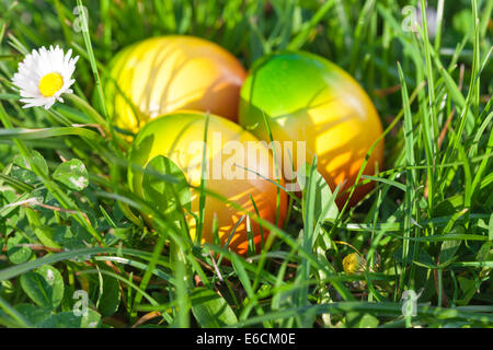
Query: Tell me the width of the white daisy in the real world.
Result: Approximately 0.02 m
Query: What's the depth of the easter egg near (221, 175) in this frame?
Result: Approximately 0.21 m
Query: How broad is the green and yellow easter egg near (314, 115)?
Result: Approximately 0.04 m
Query: How long is it, the green and yellow easter egg near (314, 115)?
Result: Approximately 0.06 m
Query: How long would the easter egg near (221, 175) be if I held it up to a ruler?
Result: Approximately 0.05 m
